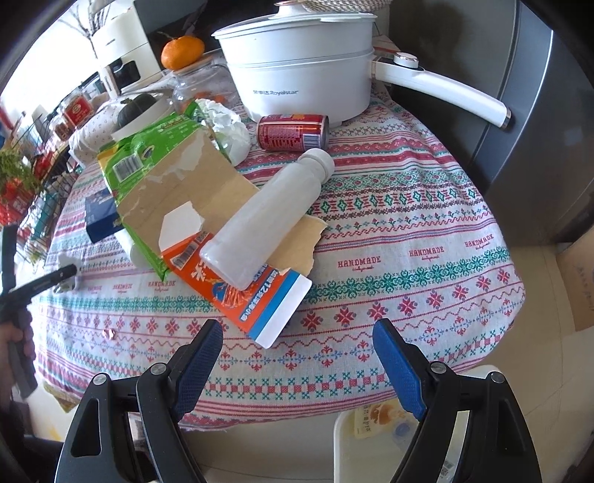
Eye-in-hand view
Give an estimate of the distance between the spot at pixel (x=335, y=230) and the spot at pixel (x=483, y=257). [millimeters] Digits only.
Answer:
161
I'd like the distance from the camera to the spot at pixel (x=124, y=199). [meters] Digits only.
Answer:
0.149
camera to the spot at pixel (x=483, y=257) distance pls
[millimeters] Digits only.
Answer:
177
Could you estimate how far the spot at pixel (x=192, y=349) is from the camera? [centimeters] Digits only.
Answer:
8.4
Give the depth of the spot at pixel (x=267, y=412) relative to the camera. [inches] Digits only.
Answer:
6.3
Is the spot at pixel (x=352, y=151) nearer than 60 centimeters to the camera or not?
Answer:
yes
